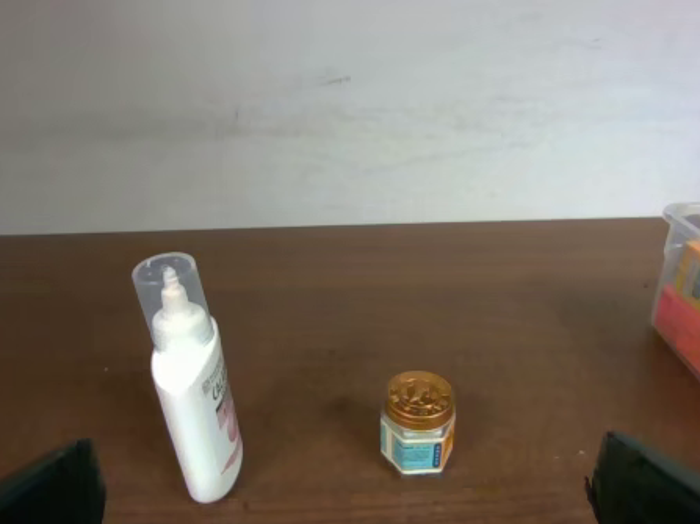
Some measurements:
Which vertical rule-of-thirds line is the bottle at (188, 365) farther from: right or left?
A. left B. right
Answer:
B. right
A hand sweeping in sideways from the left side of the frame would come level with which one first, the jar at (418, 413) or the bottle at (188, 365)?
A. the bottle B. the jar
Answer:
A. the bottle
